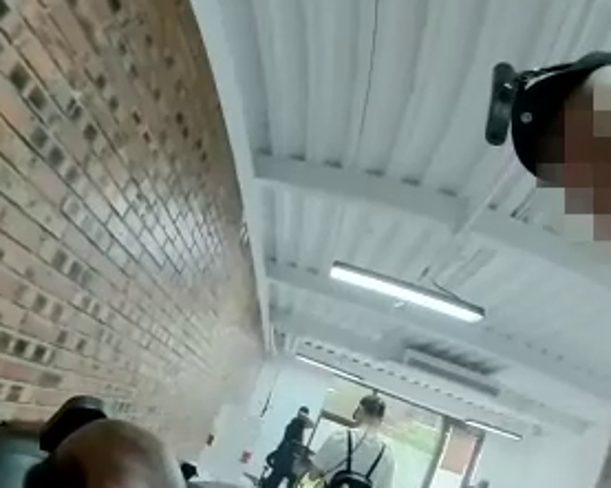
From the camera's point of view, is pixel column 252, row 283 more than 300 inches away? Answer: No
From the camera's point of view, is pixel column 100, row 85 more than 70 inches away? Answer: No
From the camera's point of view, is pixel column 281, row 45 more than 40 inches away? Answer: Yes
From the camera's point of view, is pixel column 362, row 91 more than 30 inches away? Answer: Yes
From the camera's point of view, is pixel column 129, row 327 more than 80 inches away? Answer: No
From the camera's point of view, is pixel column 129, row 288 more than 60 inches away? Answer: No
